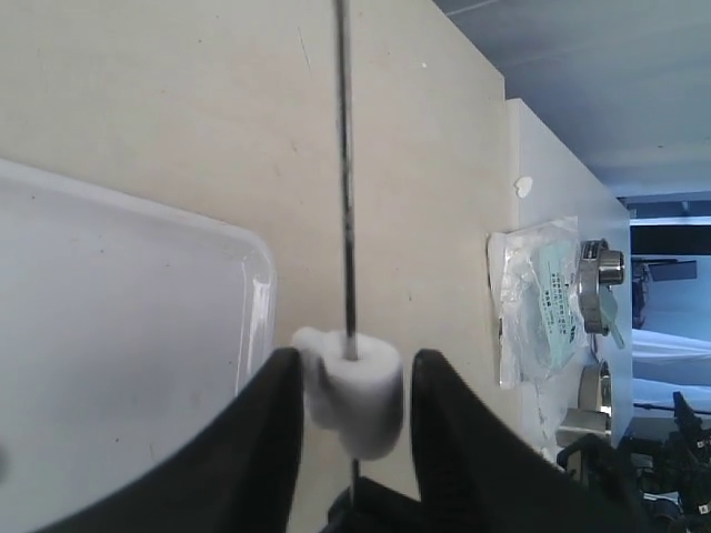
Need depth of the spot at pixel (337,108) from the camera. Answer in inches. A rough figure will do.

Somewhere near 17 in.

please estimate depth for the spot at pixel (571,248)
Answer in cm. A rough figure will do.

Roughly 88 cm from the viewpoint.

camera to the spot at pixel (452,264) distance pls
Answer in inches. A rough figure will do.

24 in from the camera.

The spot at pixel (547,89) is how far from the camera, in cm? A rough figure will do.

It's about 108 cm away.

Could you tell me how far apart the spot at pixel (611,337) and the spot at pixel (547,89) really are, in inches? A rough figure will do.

Straight line: 25 in.

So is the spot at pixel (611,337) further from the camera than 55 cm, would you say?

Yes

